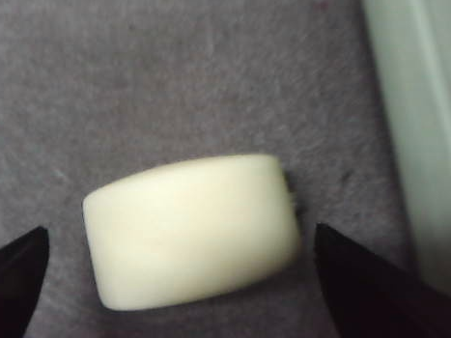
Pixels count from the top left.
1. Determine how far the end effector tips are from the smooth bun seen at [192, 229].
0.010 m
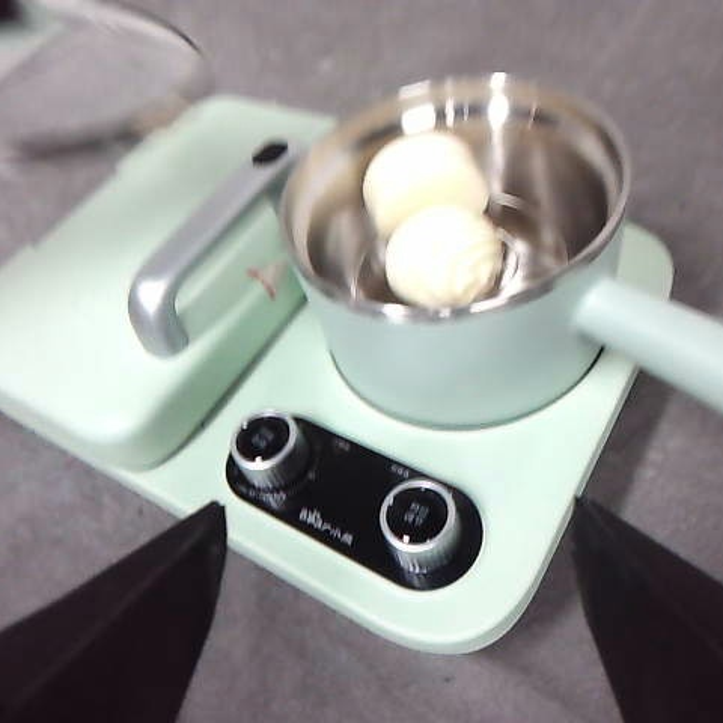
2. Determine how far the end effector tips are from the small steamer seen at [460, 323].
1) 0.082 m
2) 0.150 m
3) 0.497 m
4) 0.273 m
2)
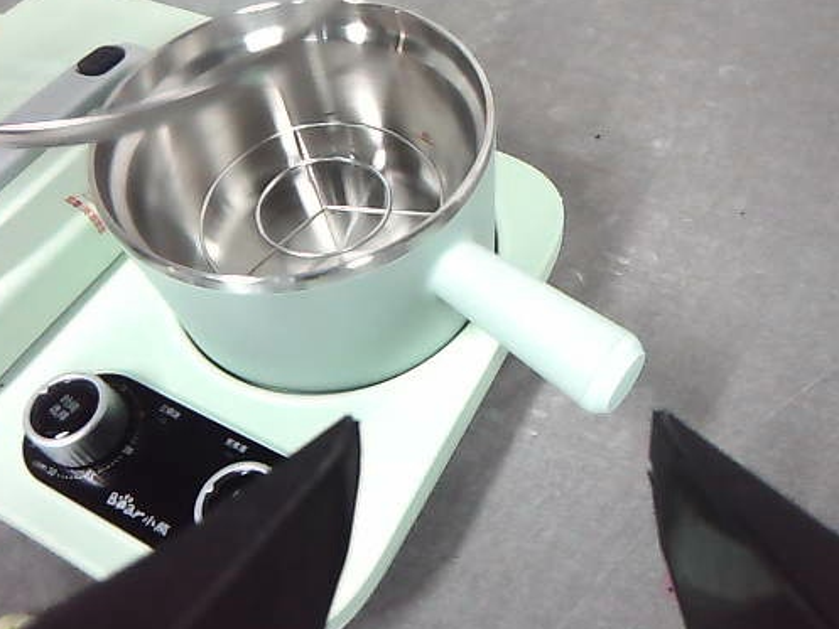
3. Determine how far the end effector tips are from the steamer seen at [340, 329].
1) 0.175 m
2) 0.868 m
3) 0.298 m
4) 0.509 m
1)
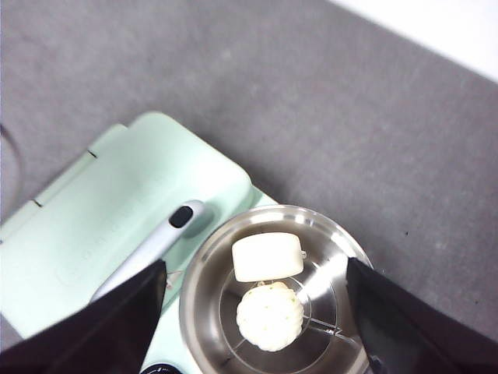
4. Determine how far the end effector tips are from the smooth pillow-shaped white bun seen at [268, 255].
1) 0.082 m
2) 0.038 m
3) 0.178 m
3)
